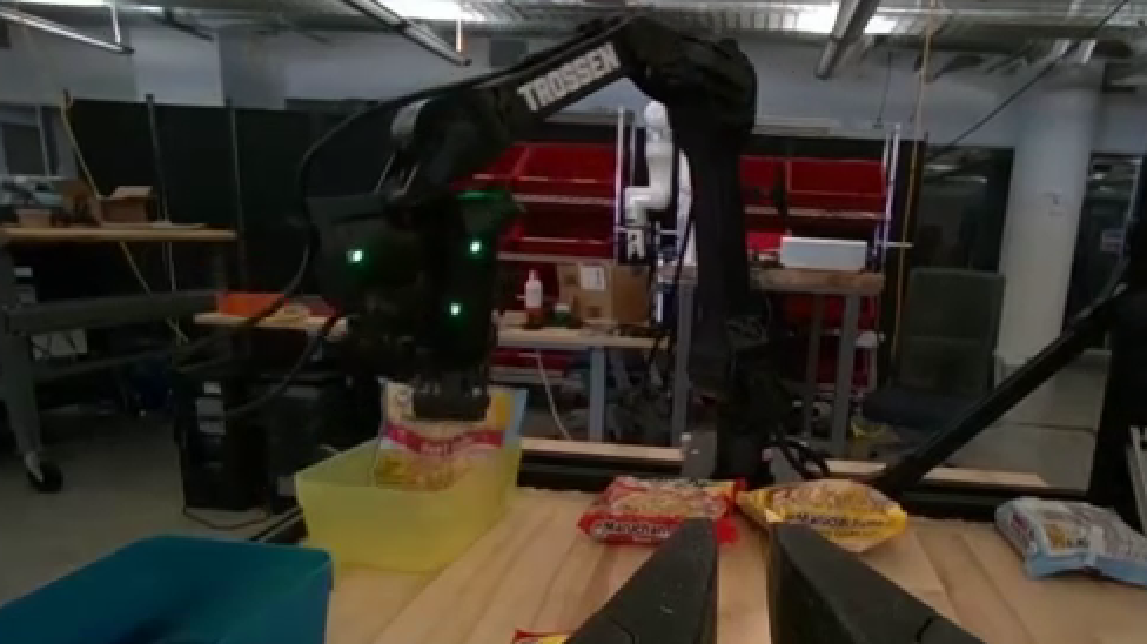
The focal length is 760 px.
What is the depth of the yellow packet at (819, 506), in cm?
65.2
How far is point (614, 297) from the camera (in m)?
2.945
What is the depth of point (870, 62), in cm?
483.1
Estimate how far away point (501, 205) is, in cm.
56.6
